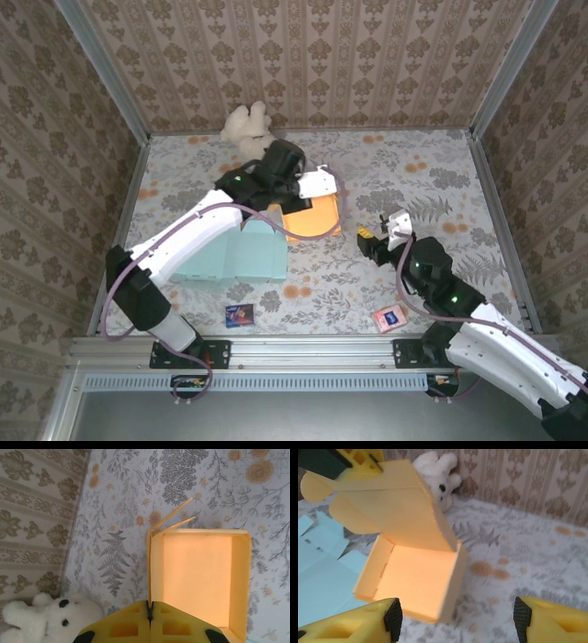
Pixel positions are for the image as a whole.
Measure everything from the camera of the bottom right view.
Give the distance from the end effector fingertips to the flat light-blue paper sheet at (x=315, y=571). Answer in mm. ~427 mm.
